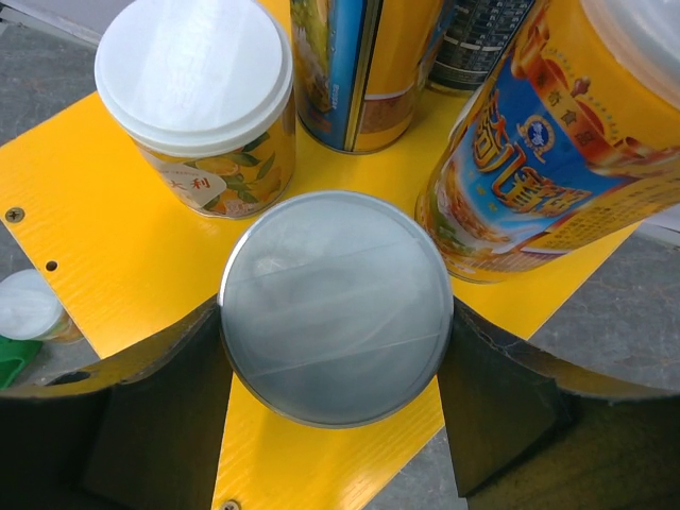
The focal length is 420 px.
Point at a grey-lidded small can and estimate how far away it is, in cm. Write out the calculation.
Location: (336, 298)
Edge pixels: (319, 193), (355, 425)
Span in pixels = √((355 − 319)² + (425 − 193)²) = 235 px
Real span ≈ 6.7 cm
Distance from the camera = focal length × real span ÷ span in pixels = 420 × 6.7 ÷ 235 = 12.0 cm
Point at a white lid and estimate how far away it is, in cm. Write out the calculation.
Location: (194, 74)
Edge pixels: (96, 78), (291, 78)
Span in pixels = 291 − 96 = 195 px
Real span ≈ 6.4 cm
Distance from the camera = focal length × real span ÷ span in pixels = 420 × 6.4 ÷ 195 = 13.8 cm
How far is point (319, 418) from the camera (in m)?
0.117
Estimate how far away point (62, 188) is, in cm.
19.7
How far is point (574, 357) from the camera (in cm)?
54.5
